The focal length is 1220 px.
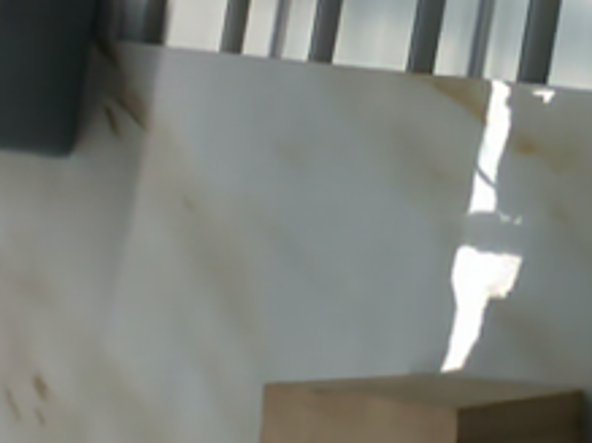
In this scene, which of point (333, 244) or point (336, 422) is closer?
point (336, 422)

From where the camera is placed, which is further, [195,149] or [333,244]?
[195,149]

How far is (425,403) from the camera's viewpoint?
0.905 feet

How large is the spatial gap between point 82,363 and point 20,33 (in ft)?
0.383

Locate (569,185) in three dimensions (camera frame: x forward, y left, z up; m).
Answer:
(0.321, -0.073, 0.010)

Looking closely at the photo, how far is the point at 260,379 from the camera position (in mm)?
391

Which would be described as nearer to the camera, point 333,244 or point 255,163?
point 333,244

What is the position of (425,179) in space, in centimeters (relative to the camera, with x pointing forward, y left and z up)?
(35.3, -3.7, 1.2)

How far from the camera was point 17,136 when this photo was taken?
44.2 centimetres

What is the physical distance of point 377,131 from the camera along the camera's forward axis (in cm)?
36.6

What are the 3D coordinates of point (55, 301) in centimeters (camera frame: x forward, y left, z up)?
(46.1, 8.6, -2.8)

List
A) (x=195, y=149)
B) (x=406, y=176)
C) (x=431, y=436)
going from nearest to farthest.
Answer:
(x=431, y=436), (x=406, y=176), (x=195, y=149)

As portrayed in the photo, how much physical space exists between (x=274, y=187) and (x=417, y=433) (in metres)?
0.136

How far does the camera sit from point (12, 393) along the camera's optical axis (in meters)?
0.473

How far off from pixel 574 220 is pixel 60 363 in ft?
0.701

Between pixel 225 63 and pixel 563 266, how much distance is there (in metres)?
0.146

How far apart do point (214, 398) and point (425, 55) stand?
0.132m

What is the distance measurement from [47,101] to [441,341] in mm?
181

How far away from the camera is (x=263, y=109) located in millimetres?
398

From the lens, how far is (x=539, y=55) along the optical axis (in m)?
0.333

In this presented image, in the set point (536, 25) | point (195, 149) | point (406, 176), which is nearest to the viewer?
point (536, 25)

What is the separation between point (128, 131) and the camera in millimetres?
441

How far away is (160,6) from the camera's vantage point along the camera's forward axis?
43.7cm
